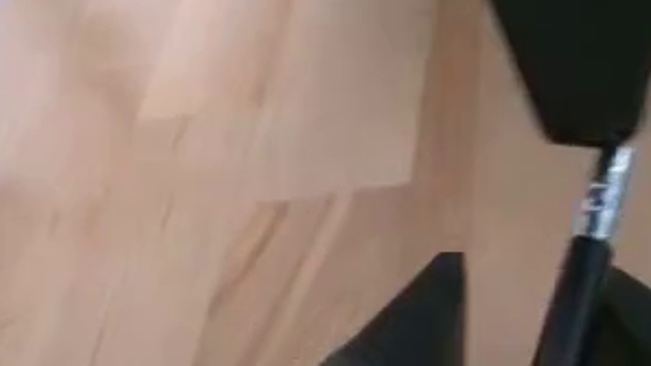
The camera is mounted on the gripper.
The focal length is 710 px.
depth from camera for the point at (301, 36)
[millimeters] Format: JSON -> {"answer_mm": 215}
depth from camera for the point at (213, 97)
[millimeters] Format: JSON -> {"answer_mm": 218}
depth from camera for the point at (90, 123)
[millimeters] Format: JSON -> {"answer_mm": 241}
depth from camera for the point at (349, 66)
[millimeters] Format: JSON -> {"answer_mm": 197}
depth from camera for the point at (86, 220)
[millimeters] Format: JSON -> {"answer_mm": 213}
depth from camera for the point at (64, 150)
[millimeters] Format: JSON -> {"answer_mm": 239}
